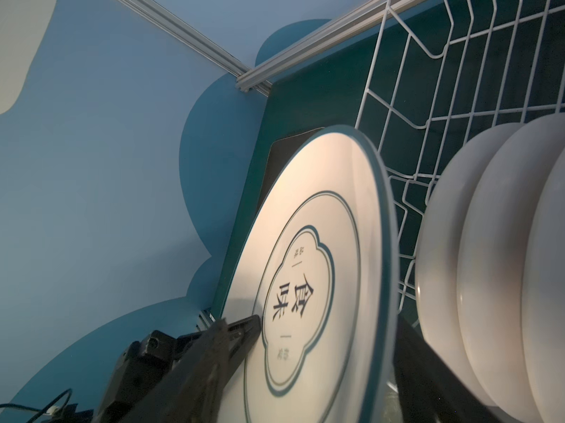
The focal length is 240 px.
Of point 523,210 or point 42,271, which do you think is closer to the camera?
point 523,210

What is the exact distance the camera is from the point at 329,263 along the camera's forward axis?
4.97 inches

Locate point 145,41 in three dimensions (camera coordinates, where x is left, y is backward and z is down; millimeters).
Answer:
(358, -629, -420)

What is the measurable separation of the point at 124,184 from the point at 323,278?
27.36 inches

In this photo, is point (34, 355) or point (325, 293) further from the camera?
point (34, 355)

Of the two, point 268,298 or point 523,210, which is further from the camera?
point 268,298

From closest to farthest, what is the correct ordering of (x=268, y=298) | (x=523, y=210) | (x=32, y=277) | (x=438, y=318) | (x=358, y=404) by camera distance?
(x=358, y=404), (x=523, y=210), (x=438, y=318), (x=268, y=298), (x=32, y=277)

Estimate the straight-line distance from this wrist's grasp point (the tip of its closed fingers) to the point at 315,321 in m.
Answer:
0.026

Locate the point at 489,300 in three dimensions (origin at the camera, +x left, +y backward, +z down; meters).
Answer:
(-0.113, -0.122, 0.046)

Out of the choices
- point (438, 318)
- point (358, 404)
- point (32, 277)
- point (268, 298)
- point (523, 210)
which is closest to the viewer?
point (358, 404)

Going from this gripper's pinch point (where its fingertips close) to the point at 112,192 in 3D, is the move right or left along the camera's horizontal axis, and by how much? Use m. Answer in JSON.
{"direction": "left", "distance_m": 0.441}

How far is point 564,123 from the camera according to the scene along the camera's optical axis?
0.124m

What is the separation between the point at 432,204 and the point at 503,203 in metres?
0.036

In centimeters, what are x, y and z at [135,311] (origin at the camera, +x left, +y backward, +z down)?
(40.7, -72.6, 25.9)

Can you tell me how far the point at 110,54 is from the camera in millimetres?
598

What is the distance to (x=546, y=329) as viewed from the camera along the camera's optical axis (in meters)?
0.105

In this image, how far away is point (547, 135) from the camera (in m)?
0.124

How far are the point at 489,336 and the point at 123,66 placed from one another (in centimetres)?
82.0

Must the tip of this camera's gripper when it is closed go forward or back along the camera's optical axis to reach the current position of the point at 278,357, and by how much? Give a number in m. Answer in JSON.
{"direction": "forward", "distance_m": 0.047}

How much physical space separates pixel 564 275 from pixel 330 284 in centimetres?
10.9

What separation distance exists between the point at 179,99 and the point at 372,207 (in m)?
0.754

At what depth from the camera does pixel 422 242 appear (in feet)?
0.486

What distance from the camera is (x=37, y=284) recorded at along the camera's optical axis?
0.603 meters

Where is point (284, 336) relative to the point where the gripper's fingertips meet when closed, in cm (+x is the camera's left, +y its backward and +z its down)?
(0.6, -4.9, 2.6)

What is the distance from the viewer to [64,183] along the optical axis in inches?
23.49

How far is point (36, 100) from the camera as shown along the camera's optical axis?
54.8 centimetres

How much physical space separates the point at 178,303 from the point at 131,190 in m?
0.351
